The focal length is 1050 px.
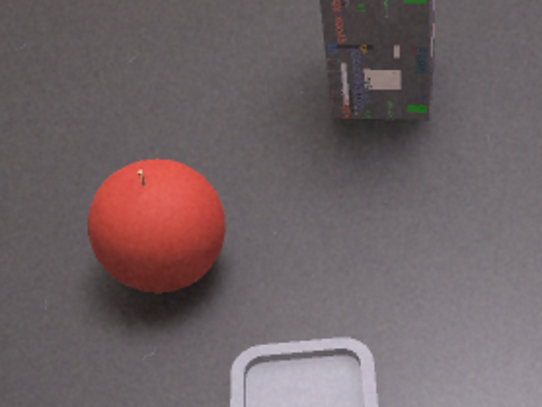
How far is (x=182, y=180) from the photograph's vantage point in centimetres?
63.7

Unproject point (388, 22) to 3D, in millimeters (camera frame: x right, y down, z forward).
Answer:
(76, -117, 688)

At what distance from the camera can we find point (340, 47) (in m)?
0.710

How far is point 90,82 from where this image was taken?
2.668ft

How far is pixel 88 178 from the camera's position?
74.8cm

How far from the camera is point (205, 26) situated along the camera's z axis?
2.766ft

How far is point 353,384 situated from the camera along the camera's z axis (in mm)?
607

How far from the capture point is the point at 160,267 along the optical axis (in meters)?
0.627

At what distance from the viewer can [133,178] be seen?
2.090ft

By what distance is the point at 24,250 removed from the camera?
71.1 centimetres
